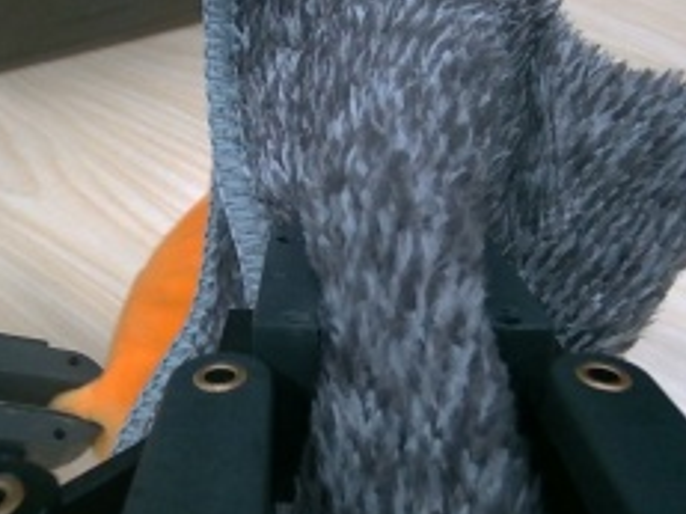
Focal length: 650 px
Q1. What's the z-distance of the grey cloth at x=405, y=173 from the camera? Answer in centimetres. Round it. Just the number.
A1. 8

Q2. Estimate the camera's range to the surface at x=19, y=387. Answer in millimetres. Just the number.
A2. 168

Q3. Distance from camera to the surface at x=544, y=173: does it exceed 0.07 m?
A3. yes

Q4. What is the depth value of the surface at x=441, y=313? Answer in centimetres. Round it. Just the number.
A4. 7

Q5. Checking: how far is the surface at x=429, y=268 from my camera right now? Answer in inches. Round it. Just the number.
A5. 3

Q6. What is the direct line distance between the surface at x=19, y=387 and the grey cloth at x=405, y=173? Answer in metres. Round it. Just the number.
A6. 0.14

